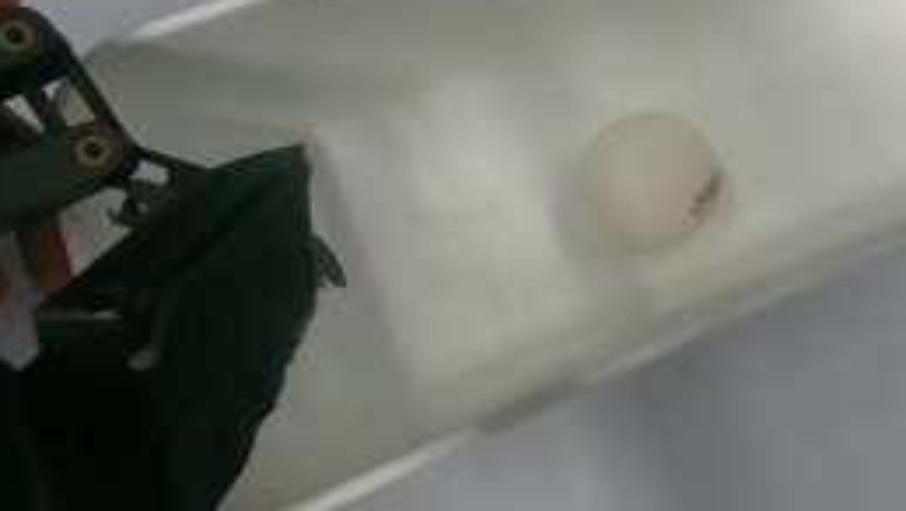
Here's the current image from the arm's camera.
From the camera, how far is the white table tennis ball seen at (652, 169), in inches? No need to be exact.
10 inches

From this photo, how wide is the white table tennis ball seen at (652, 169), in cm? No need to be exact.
4 centimeters

